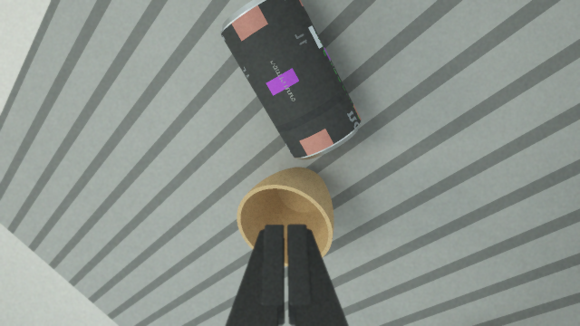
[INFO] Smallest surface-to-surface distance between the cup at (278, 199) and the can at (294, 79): 1.9 centimetres
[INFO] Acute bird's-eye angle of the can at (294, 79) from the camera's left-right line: 59 deg
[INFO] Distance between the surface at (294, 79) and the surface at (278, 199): 16.0 centimetres
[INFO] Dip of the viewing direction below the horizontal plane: 59 deg
